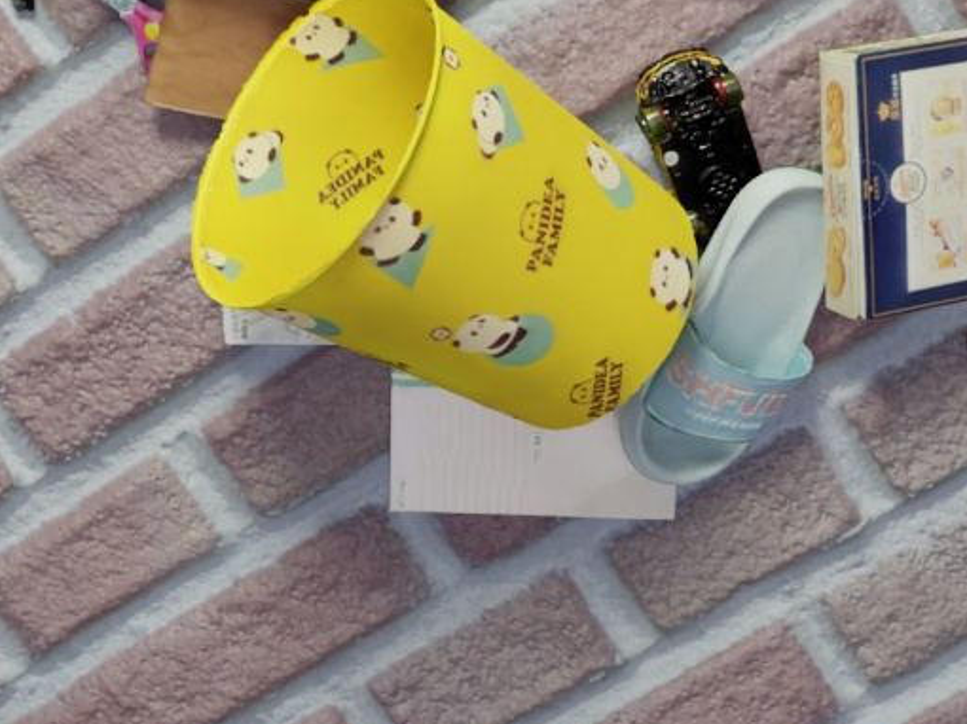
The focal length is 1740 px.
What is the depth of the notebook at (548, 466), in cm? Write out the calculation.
Edge pixels: (388, 477), (676, 489)
Real size parallel to the image plane ≈ 21.0 cm
Size in pixels = √((676 − 388)² + (489 − 477)²) = 288 px
Distance from the camera = focal length × real size / size in pixels = 1740 × 21.0 / 288 = 126.9 cm
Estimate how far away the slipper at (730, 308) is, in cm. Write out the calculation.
Edge pixels: (820, 174), (658, 482)
Real size parallel to the image plane ≈ 24.0 cm
Size in pixels = √((820 − 658)² + (482 − 174)²) = 348 px
Distance from the camera = focal length × real size / size in pixels = 1740 × 24.0 / 348 = 120.0 cm
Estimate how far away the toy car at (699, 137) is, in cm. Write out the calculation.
Edge pixels: (653, 63), (726, 212)
Real size parallel to the image plane ≈ 11.5 cm
Size in pixels = √((726 − 653)² + (212 − 63)²) = 166 px
Distance from the camera = focal length × real size / size in pixels = 1740 × 11.5 / 166 = 120.5 cm
